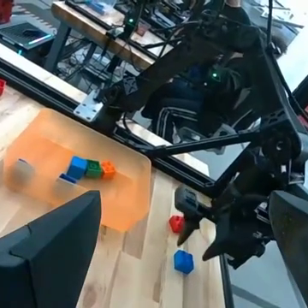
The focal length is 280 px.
1. How far must I push the gripper forward so the fingertips line up with the blue block at [183, 262]?
32.4 cm
2. Along the tool's up/down axis, how far is the blue block at [183, 262] from the gripper's pointing line?
Down 30.8 cm
